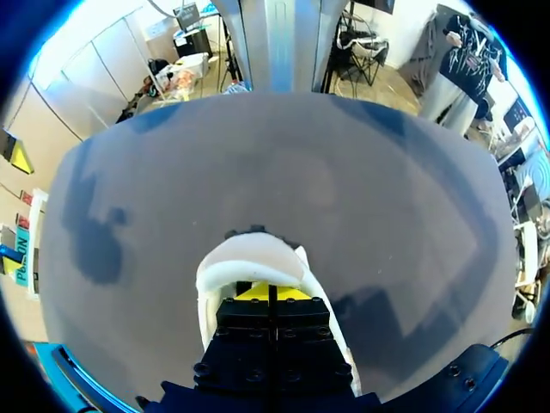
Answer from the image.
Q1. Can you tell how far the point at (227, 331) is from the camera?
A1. Looks like 64 mm.

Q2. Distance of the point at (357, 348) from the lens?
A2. Close to 147 mm.

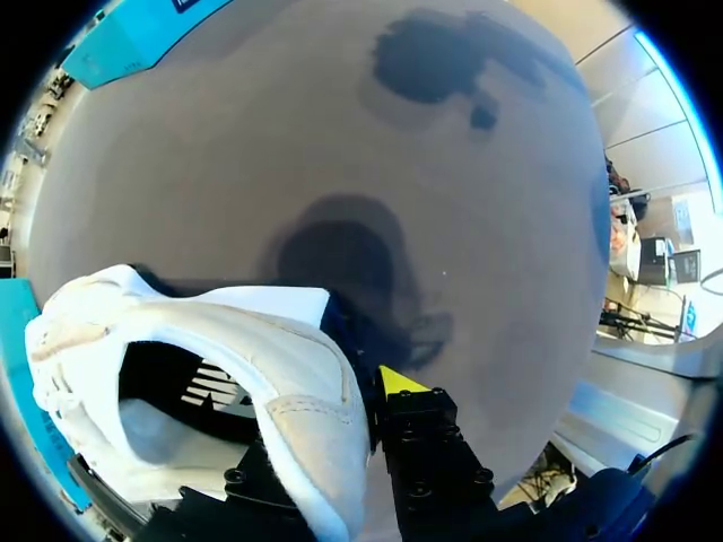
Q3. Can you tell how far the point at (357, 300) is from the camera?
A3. Looks like 148 mm.

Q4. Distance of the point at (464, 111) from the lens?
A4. Close to 155 mm.

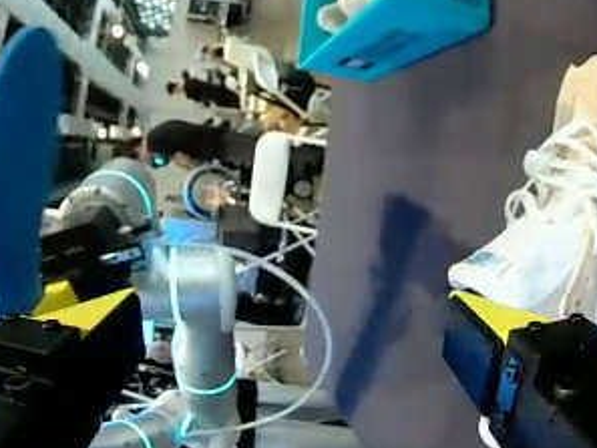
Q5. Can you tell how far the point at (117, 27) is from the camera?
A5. Looks like 6764 mm.

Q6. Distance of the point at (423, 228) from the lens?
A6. Close to 562 mm.

